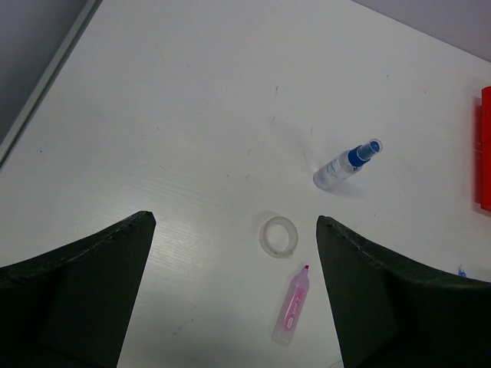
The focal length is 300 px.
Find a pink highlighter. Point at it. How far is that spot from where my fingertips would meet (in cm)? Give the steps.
Where the fingertips would meet: at (233, 220), depth ≈ 14.9 cm
Pink highlighter: at (288, 317), depth ≈ 38.3 cm
Forward = object depth − fingertip depth = 38.3 − 14.9 = 23.4 cm
Right of the fingertips ≈ 6.1 cm
Down from the fingertips ≈ 15.1 cm
Straight-line distance = √(forward² + right² + down²) = √(23.4² + 6.1² + 15.1²) = 28.5 cm
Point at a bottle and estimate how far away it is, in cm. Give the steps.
Pixel: (351, 160)
Edges: (342, 153), (354, 172)
Size in pixels = √((354 − 342)² + (172 − 153)²) = 22 px
Real size ≈ 2.8 cm
Depth = focal length × real size ÷ size in pixels = 300 × 2.8 ÷ 22 = 38.2 cm
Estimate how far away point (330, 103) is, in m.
0.498
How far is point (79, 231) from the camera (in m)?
0.358
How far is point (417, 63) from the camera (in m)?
0.574
